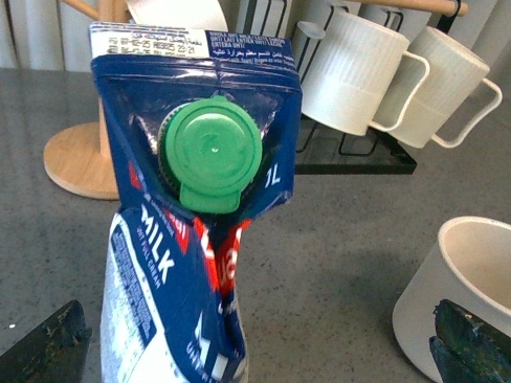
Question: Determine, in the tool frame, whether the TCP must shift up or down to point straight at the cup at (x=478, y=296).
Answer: Shift down.

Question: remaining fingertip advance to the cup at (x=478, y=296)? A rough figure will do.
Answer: Approximately 4 inches.

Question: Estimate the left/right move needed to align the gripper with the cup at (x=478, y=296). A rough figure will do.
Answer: Should be 5 inches right.

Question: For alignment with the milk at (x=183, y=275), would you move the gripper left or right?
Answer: Hmm, left.

